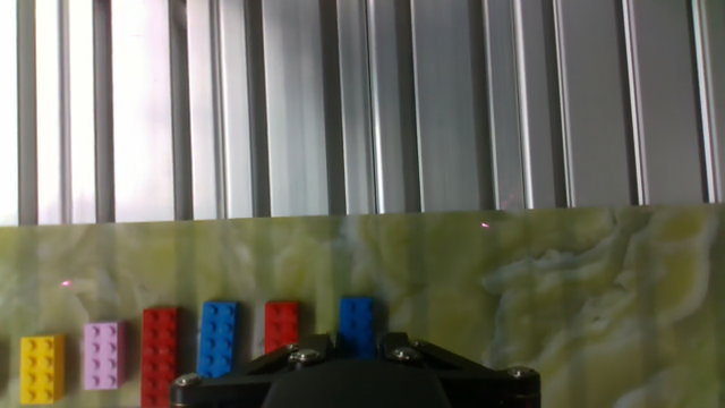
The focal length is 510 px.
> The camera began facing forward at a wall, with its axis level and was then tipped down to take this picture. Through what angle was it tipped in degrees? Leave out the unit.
86
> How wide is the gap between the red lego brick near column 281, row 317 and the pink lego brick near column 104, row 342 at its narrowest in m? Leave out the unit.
0.069
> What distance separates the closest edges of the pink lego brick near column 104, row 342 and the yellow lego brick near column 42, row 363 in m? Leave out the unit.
0.012
